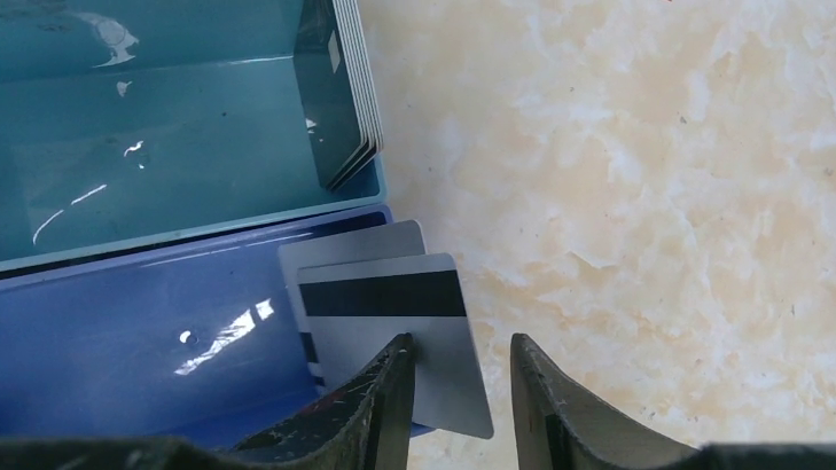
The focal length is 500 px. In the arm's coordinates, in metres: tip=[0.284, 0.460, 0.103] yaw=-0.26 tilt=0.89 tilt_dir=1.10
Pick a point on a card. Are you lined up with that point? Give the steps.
Card: pixel (373, 299)
Spot straight below the gripper: (463, 342)
Gap right in the image ≈ -0.026 m
Gap up in the image ≈ 0.012 m
Image right, in the arm's axes = (cos(yaw), sin(yaw)) = (cos(-0.26), sin(-0.26)) = (0.966, -0.257)
Image up, in the arm's axes = (-sin(yaw), cos(yaw)) = (0.257, 0.966)
Move = gap right * image right + gap up * image up = -0.026 * (0.966, -0.257) + 0.012 * (0.257, 0.966) = (-0.022, 0.018) m
New position = tip + move = (0.284, 0.460) + (-0.022, 0.018) = (0.262, 0.478) m
Length of the move = sqrt((-0.022)^2 + 0.018^2) = 0.028 m
Lined up (within 0.02 m)? 0.028 >= 0.02, so no
